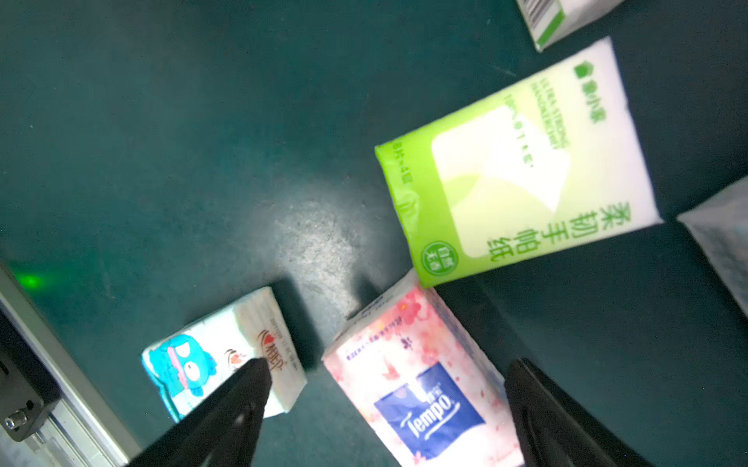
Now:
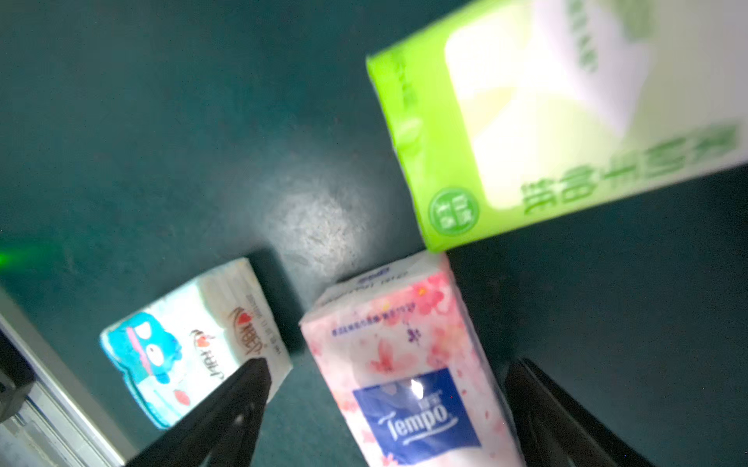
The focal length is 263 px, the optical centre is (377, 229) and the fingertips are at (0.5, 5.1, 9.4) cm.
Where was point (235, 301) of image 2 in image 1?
[261, 324]
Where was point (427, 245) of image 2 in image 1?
[419, 282]
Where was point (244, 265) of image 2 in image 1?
[268, 293]
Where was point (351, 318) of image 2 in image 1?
[358, 343]
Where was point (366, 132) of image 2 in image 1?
[372, 186]
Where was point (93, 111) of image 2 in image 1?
[140, 161]
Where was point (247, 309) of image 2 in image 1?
[271, 331]
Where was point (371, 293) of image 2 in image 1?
[369, 319]
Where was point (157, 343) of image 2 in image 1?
[195, 360]
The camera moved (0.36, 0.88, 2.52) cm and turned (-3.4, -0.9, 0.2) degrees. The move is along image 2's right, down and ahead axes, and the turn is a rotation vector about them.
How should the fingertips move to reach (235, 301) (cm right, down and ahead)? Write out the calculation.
Match in image 1: (261, 324)
Lens distortion: small
Corrected for the turn = (261, 324) rotated by (3.4, 0.9, -0.2) degrees = (268, 307)
Shift in x = 268 - 235 = 33 px
Pixels from centre = 268 - 377 = -109 px
Depth = (focal length · move right - pixels from centre · move ahead) / shift = (263 · 0.36 - (-109) · 2.52) / 33 = (94.68 - (-274.68)) / 33 = 369.36 / 33 = 11.2 cm
Right of the camera ≈ -6.1 cm
Down from the camera ≈ 2.8 cm
Offset = (right, down, depth) - fingertips = (-6.1, 2.8, 11.2) - (0.5, 5.1, 9.4) = (-6.6, -2.3, 1.8) cm
Between the fingers? no
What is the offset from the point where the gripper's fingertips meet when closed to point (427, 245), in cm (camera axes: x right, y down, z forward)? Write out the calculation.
Match in image 1: (419, 282)
Lens distortion: small, but non-square pixels can throw off triangulation
Depth by eye ≈ 7.6 cm
Right of the camera = (x - centre x) · depth / focal length = (427 - 377) · 7.6 / 263 = 1.4 cm
Down from the camera = (y - centre y) · depth / focal length = (245 - 229) · 7.6 / 263 = 0.5 cm
Offset = (right, down, depth) - fingertips = (1.4, 0.5, 7.6) - (0.5, 5.1, 9.4) = (0.9, -4.6, -1.8) cm
Between the fingers? no
